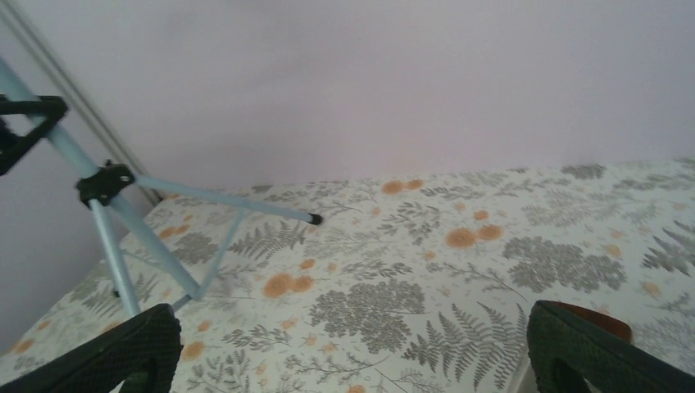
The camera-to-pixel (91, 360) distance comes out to seven centimetres.
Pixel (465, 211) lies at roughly fifty-four centimetres from the camera.
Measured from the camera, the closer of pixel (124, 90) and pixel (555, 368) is pixel (555, 368).
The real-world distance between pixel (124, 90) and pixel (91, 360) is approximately eighty-two centimetres.
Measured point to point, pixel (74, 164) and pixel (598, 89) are sixty-four centimetres apart.
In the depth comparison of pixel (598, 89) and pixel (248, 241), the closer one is pixel (598, 89).
